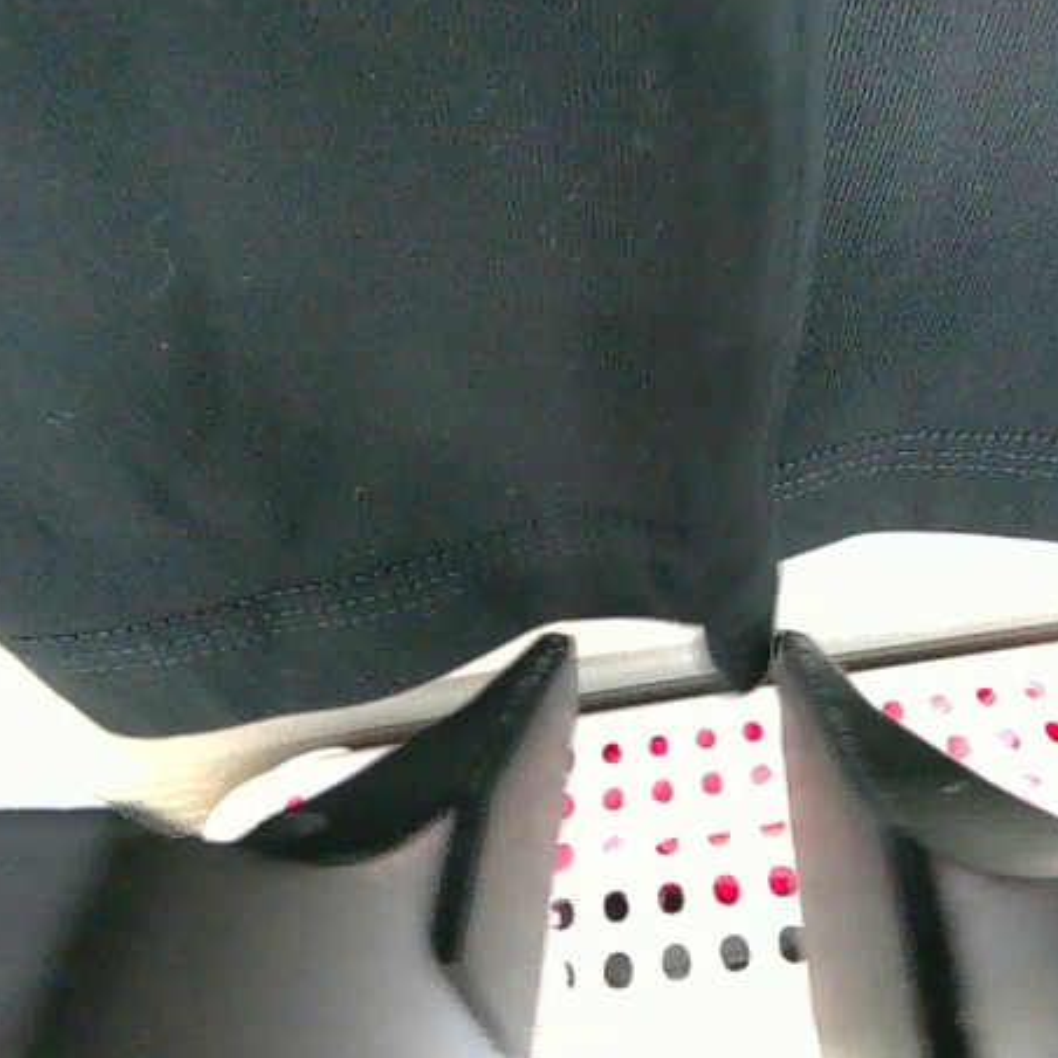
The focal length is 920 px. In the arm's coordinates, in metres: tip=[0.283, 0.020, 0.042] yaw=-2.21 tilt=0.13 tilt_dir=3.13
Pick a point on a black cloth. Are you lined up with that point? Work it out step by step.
Black cloth: pixel (378, 326)
Going straight down, the gripper lands at: (669, 604)
Offset right in the picture ≈ -0.034 m
Offset up in the picture ≈ 0.059 m
Picture right, in the arm's axes = (cos(yaw), sin(yaw)) = (cos(-2.21), sin(-2.21)) = (-0.597, -0.803)
Picture up, in the arm's axes = (-sin(yaw), cos(yaw)) = (0.803, -0.597)
Move = offset right × picture right + offset up × picture up = -0.034 × (-0.597, -0.803) + 0.059 × (0.803, -0.597) = (0.068, -0.008) m
Goal = tip + move = (0.283, 0.020) + (0.068, -0.008) = (0.351, 0.012) m
Length of the move = √(0.068² + (-0.008)²) = 0.068 m
Lined up (within 0.02 m)? 0.068 ≥ 0.02, so no
